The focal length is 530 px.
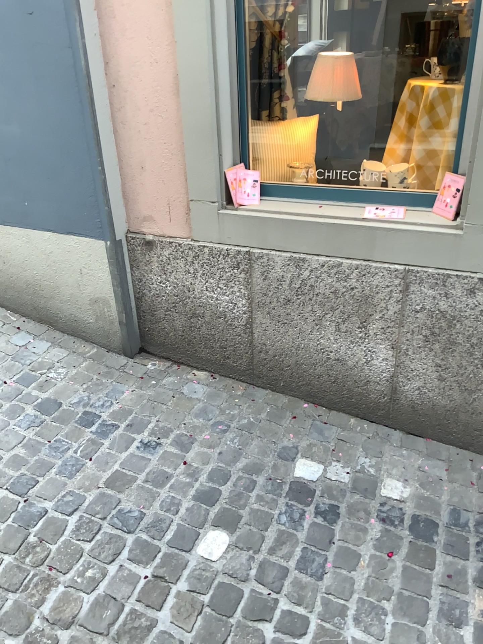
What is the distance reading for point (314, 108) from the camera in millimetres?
2365

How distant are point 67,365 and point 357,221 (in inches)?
58.5

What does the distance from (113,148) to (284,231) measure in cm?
80

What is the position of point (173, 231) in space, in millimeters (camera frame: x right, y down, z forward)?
(-292, -364, 2328)

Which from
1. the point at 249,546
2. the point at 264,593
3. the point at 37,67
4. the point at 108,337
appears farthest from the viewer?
the point at 108,337

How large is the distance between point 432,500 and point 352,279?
0.86 metres

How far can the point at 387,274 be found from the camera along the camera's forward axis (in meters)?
2.00

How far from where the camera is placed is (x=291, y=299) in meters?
2.21

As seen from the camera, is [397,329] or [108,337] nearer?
[397,329]

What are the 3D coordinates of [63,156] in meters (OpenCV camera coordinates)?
(-0.76, -0.68, 2.28)

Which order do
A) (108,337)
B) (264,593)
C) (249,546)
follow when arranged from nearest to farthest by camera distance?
(264,593) → (249,546) → (108,337)

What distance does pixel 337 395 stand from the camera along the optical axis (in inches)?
91.0

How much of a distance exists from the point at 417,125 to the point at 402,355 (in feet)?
3.07

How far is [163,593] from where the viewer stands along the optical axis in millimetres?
1591

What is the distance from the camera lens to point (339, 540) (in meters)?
1.77

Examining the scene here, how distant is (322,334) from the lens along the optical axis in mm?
2221

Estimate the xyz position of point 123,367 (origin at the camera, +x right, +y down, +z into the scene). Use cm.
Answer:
(-56, 25, 256)

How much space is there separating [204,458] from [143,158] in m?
1.25

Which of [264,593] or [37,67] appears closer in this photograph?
[264,593]

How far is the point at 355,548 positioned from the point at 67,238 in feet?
5.82

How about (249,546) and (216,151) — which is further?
(216,151)

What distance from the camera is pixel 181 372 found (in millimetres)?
2549

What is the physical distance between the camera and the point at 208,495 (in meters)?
1.92
